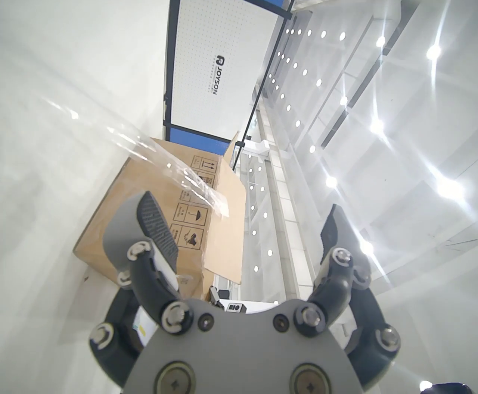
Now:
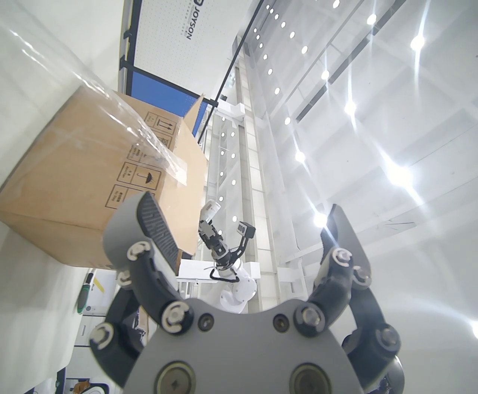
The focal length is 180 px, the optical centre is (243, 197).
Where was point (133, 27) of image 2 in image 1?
[168, 92]
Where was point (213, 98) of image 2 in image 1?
[240, 140]
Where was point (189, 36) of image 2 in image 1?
[215, 92]
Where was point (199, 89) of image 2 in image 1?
[228, 134]
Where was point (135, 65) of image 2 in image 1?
[172, 122]
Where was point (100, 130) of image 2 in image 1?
[156, 177]
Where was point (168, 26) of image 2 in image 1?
[197, 87]
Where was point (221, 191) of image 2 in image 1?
[254, 225]
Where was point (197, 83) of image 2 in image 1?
[225, 129]
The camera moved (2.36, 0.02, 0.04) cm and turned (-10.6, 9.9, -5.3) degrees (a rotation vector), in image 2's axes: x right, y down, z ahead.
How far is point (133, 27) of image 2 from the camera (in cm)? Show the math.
Match in image 1: (168, 92)
Lens distortion: too large to triangulate
Depth: about 165.1 cm
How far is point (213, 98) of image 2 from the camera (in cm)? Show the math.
Match in image 1: (240, 140)
Lens distortion: small
Corrected for the turn = (240, 140) rotated by (10.6, -9.9, 5.3) degrees = (214, 98)
Shift in x = 214 - 213 = 1 px, too small to triangulate
Depth: about 226.8 cm
